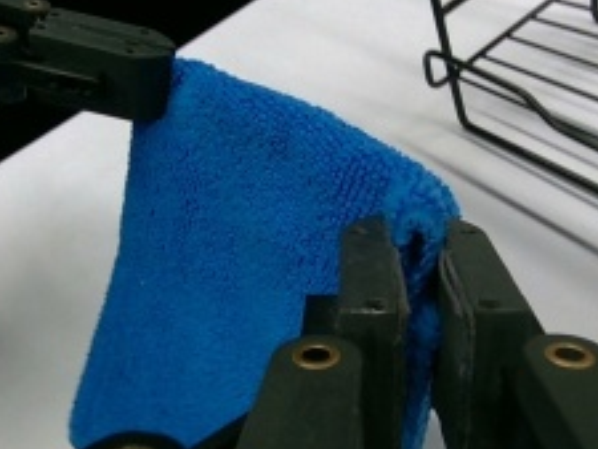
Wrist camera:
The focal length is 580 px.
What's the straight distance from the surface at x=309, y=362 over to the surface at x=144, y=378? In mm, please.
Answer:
It's about 127 millimeters.
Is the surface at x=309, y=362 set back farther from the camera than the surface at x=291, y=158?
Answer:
No
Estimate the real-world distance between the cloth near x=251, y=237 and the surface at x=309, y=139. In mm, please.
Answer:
I get 34 millimeters.
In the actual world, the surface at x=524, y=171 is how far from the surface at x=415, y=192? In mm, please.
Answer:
~174 millimeters
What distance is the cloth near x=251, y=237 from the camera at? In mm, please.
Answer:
That's 154 millimeters.
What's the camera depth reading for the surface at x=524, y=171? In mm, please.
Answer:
It's 256 millimeters away.
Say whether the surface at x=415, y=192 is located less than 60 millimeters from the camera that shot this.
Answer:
No
